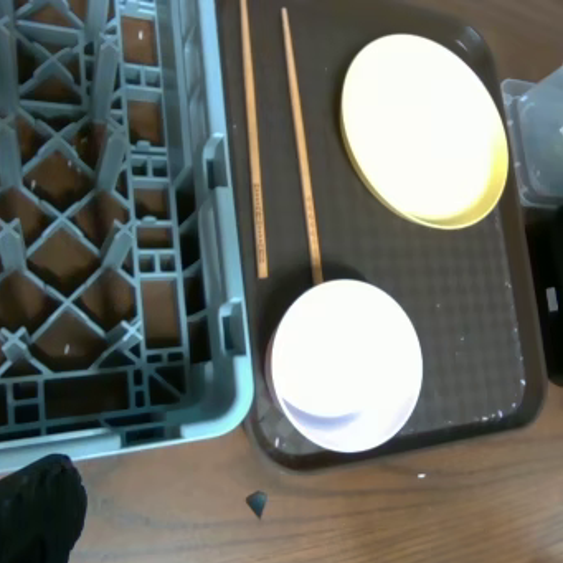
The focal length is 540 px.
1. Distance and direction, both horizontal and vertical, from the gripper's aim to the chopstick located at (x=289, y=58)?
left by 3.3 centimetres, then up by 5.5 centimetres
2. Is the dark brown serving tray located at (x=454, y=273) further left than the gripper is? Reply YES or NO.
NO
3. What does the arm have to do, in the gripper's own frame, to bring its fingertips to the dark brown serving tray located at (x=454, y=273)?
right by 11.6 centimetres, then down by 12.5 centimetres, then forward by 38.4 centimetres
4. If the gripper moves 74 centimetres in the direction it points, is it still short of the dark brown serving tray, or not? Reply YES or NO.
NO
